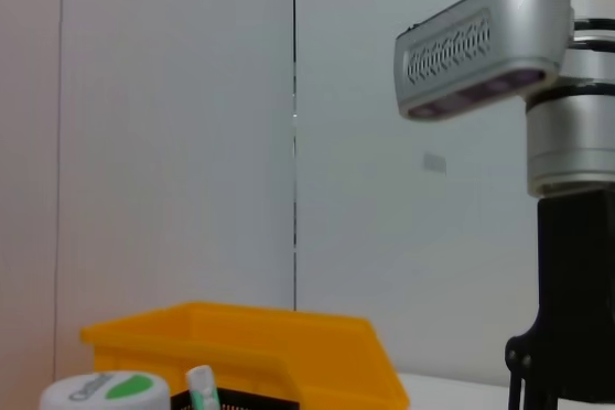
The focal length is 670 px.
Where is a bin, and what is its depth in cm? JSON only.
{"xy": [237, 349], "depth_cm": 44.5}
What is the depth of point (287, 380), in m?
0.427
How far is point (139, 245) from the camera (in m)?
0.663
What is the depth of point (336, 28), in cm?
89.6
